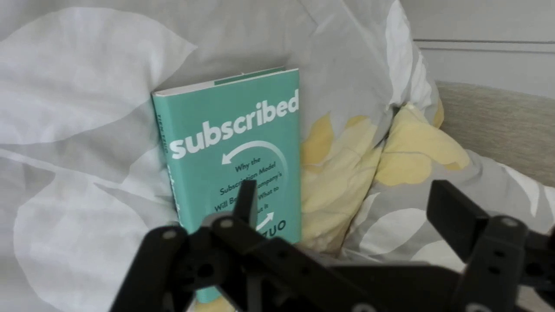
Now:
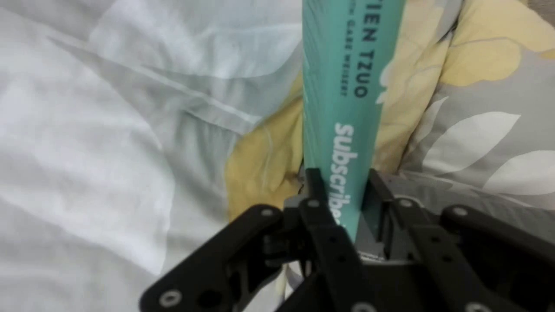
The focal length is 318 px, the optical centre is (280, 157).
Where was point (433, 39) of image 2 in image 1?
[370, 146]
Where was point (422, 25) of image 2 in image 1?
[361, 140]
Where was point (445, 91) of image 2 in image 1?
[378, 188]
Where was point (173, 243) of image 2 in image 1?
out of view
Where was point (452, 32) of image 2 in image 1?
[385, 140]
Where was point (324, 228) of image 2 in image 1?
on the gripper
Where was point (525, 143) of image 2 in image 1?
[434, 234]
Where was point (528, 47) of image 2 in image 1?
[437, 160]
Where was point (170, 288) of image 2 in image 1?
on the gripper
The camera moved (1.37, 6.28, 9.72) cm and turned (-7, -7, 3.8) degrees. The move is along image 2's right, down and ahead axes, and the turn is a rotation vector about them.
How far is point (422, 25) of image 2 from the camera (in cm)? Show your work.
Match in image 1: (361, 140)
Lens distortion: small
With the camera's turn undone = (361, 140) rotated by (7, 7, -3.8) degrees = (403, 92)
Parallax in y = 92 − 25 = 67 px
Pixels from centre = 92 − 157 = -65 px
Depth = (focal length × move down − pixels from centre × move ahead) ÷ parallax = (318 × 6.28 − (-65) × 9.72) ÷ 67 = (1997.04 − (-631.8)) ÷ 67 = 2628.84 ÷ 67 = 39.2 cm
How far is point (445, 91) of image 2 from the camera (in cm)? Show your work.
Match in image 1: (378, 188)
Lens distortion: small
With the camera's turn undone = (378, 188) rotated by (7, 7, -3.8) degrees = (423, 141)
Parallax in y = 141 − 91 = 50 px
Pixels from centre = 141 − 157 = -16 px
Depth = (focal length × move down − pixels from centre × move ahead) ÷ parallax = (318 × 6.28 − (-16) × 9.72) ÷ 50 = (1997.04 − (-155.52)) ÷ 50 = 2152.56 ÷ 50 = 43.1 cm
